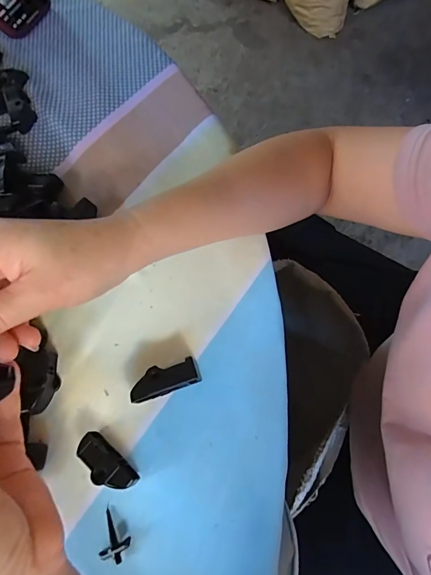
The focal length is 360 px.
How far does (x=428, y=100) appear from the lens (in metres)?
1.270

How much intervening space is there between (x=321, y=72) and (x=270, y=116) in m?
0.316

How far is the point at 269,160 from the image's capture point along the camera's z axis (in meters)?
0.287

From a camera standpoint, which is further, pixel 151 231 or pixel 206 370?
pixel 206 370

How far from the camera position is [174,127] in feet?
1.193

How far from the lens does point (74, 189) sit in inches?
14.06

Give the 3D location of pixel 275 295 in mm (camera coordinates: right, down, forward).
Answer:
(53, 5, 303)

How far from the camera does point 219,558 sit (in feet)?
0.830

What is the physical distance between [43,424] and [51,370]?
0.124ft

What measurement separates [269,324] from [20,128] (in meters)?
0.323

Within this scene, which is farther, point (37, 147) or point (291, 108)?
point (291, 108)

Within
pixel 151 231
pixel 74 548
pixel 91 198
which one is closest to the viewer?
pixel 151 231

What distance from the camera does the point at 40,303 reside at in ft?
0.696

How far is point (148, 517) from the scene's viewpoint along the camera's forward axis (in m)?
0.267

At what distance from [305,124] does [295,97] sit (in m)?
0.124

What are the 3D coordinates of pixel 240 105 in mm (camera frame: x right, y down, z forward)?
(108, -717, 1358)

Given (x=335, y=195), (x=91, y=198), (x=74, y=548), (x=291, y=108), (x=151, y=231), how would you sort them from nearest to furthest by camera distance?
(x=151, y=231) → (x=74, y=548) → (x=335, y=195) → (x=91, y=198) → (x=291, y=108)

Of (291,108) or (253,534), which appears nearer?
(253,534)

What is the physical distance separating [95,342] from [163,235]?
0.114m

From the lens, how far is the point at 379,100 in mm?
1355

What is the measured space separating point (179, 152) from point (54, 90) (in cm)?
17.5

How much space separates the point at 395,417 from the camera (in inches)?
11.70

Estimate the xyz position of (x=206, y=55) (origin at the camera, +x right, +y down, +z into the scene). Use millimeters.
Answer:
(-30, -1007, 1505)
